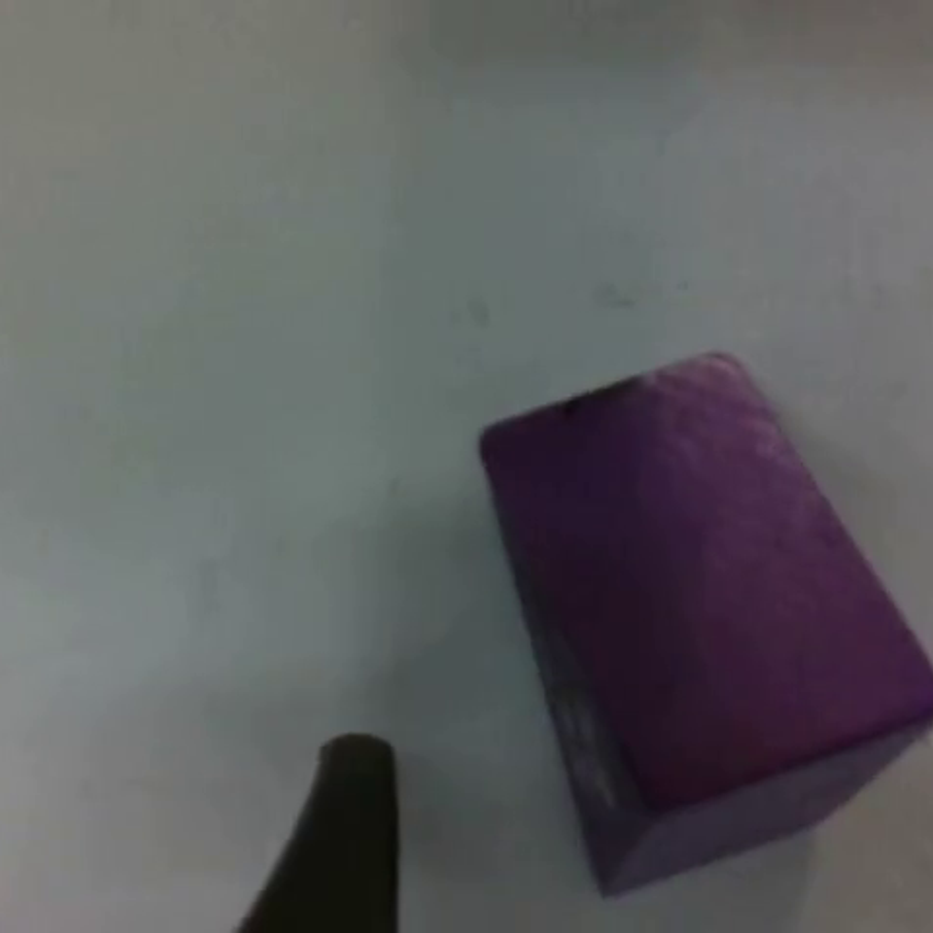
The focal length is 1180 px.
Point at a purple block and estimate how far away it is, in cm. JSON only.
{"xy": [708, 603], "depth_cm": 11.1}
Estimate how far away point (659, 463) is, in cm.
11.8
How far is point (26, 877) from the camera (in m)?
0.132
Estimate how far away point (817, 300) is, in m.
0.130
